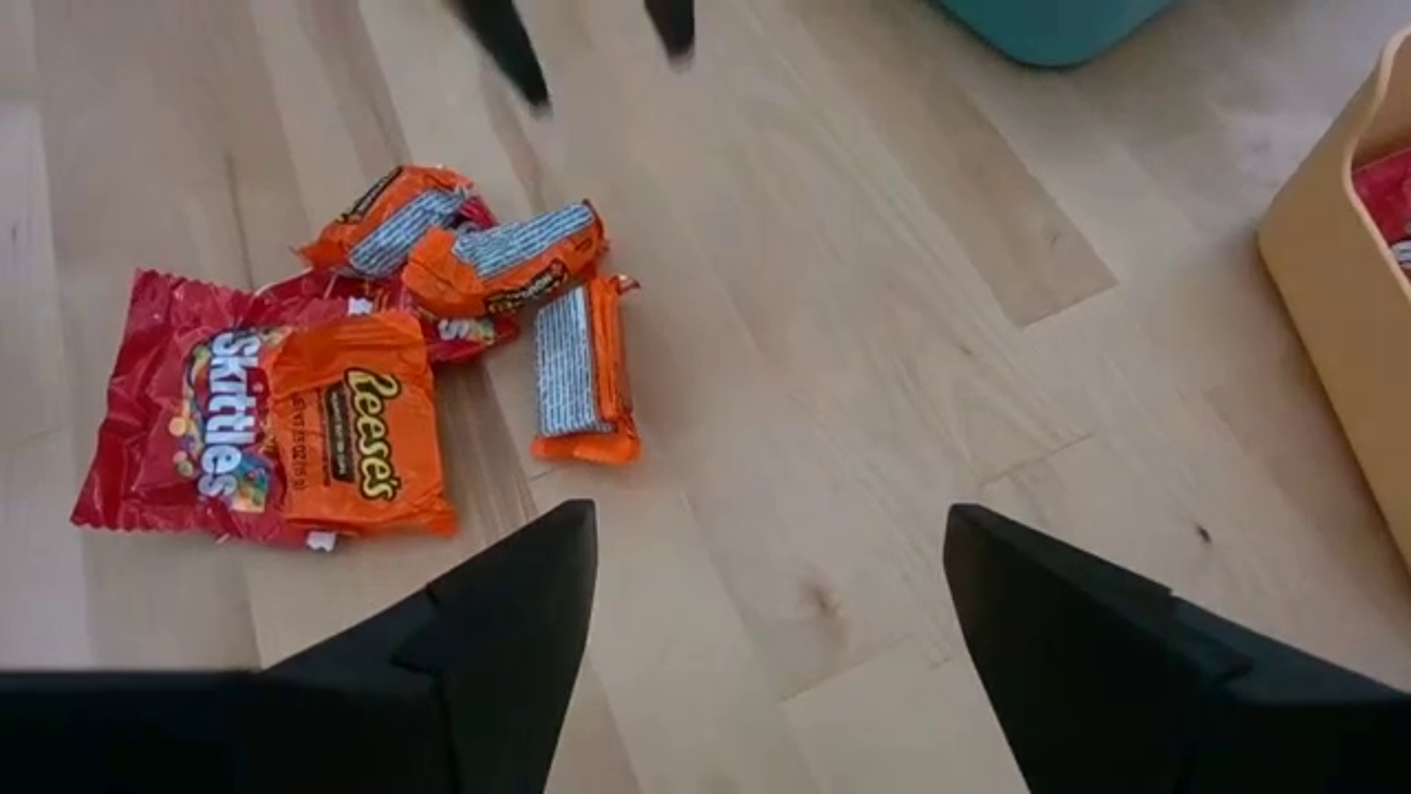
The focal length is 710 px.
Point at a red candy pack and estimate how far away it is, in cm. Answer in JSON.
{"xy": [184, 473], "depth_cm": 21.7}
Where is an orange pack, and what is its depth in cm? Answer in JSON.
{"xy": [349, 371], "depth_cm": 22.8}
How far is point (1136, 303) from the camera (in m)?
0.270
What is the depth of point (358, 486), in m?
0.220
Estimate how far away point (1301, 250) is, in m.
0.245
